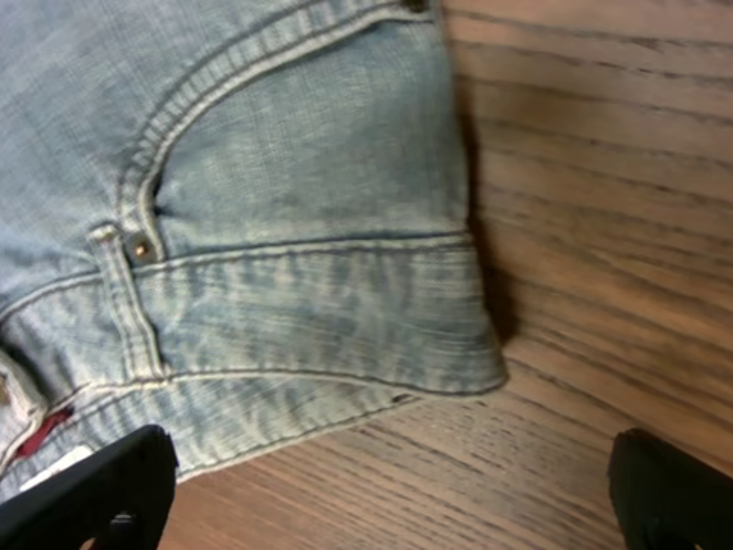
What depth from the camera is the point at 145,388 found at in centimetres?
16.7

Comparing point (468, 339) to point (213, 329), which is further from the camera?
point (213, 329)

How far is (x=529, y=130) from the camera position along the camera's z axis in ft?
0.393

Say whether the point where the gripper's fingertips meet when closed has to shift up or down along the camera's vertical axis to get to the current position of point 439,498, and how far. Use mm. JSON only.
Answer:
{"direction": "down", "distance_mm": 37}

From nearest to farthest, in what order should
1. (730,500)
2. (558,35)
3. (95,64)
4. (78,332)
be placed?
1. (730,500)
2. (558,35)
3. (95,64)
4. (78,332)

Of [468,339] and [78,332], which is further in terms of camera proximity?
[78,332]

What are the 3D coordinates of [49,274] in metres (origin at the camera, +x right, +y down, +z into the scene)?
(-0.104, 0.000, 0.167)

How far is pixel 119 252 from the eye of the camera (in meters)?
0.155

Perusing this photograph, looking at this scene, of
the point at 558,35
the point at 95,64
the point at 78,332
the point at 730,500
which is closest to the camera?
the point at 730,500

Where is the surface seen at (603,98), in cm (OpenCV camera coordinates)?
(5.6, -4.1, 11.3)

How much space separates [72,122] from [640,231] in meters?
0.161

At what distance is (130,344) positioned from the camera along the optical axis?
16.2cm

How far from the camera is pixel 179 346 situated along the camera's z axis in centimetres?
15.9

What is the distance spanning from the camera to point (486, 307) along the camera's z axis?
0.135 meters

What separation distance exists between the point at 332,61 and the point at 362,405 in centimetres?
9.4

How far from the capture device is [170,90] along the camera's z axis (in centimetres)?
13.8

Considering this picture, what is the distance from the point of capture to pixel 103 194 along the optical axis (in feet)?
0.498

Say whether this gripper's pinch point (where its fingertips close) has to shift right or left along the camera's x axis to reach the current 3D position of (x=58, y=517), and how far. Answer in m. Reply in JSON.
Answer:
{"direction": "left", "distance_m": 0.044}

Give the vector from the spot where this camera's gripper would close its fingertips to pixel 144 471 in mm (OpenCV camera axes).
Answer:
(-42, -1, -10)

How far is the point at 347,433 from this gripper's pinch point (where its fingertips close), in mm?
68

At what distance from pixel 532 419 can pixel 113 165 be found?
14.2cm

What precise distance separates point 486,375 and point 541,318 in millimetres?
21

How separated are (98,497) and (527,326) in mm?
103

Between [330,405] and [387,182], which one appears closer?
[387,182]

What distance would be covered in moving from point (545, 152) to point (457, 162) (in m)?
0.022

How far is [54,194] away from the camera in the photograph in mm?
157

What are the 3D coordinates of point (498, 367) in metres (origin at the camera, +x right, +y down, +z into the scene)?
(0.035, 0.024, 0.129)
